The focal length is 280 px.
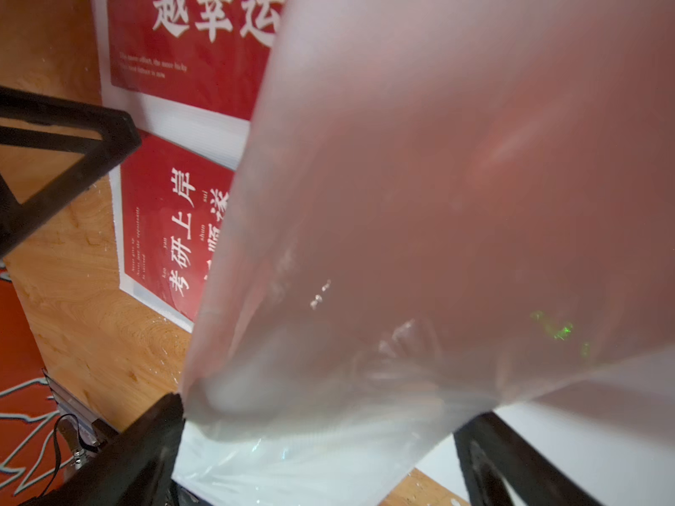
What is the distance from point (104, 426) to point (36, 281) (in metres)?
0.212

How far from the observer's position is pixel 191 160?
0.148m

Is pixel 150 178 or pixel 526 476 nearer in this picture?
pixel 526 476

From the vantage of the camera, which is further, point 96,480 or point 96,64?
point 96,64

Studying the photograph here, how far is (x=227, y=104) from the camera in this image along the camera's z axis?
0.419 feet

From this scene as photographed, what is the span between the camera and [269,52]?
115mm

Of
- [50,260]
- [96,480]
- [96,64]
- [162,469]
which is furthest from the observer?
[50,260]

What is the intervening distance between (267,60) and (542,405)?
169 millimetres

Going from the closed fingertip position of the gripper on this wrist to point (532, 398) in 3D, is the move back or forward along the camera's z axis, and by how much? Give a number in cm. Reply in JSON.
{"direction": "forward", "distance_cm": 2.1}

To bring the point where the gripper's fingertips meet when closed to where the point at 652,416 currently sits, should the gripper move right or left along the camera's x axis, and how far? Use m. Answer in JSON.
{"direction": "right", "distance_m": 0.106}

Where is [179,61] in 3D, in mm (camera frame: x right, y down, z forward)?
(-78, -88, 133)

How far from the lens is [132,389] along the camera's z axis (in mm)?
307

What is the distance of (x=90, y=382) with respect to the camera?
374mm

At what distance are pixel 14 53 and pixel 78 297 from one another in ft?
0.729

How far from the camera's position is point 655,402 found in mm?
97

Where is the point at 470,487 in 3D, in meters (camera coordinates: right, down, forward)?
(0.041, 0.068, 0.092)

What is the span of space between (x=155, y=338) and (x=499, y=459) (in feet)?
0.859

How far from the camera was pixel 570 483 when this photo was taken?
0.065 meters

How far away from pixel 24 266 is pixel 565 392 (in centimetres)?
55.9

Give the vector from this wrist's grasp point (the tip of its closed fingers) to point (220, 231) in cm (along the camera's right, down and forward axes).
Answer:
(-6.0, -6.1, 5.8)

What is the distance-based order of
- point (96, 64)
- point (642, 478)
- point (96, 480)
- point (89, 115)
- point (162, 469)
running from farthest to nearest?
point (96, 64) → point (89, 115) → point (642, 478) → point (162, 469) → point (96, 480)

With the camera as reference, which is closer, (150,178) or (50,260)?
(150,178)

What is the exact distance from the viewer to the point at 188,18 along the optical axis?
0.124 metres

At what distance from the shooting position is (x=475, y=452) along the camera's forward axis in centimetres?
9.0

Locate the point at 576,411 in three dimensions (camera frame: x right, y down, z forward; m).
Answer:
(0.086, 0.054, 0.110)

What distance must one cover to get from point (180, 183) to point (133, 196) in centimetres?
5.6

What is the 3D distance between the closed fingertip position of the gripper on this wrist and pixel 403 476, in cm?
8.9
